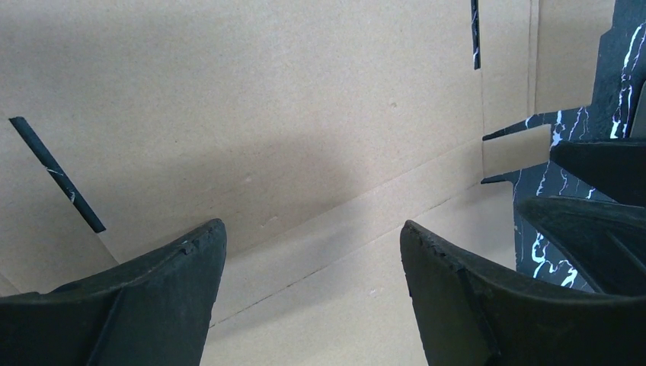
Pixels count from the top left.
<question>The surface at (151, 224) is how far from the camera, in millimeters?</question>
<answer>Approximately 139 mm.</answer>
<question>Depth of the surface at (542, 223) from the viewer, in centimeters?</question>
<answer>Approximately 16 cm.</answer>
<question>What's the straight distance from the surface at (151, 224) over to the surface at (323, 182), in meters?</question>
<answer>Approximately 0.08 m.</answer>
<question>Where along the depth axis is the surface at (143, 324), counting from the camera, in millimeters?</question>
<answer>Approximately 79 mm.</answer>
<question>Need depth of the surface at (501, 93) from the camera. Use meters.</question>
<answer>Approximately 0.19 m.</answer>
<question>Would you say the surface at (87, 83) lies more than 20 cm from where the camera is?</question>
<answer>No.</answer>
